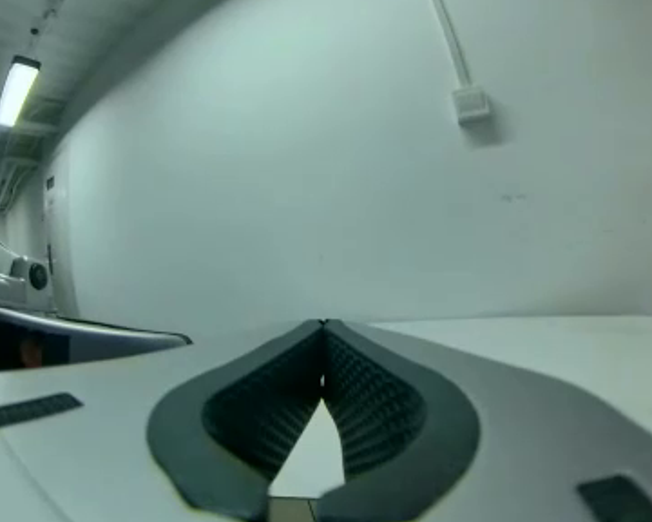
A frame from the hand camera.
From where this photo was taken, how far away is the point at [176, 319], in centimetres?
132.6 centimetres
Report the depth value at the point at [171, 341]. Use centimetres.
15.4 centimetres
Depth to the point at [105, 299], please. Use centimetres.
170.5 centimetres
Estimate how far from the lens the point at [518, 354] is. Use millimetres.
537 millimetres
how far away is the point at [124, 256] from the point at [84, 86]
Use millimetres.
1699 millimetres
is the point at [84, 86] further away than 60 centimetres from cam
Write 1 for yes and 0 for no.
1
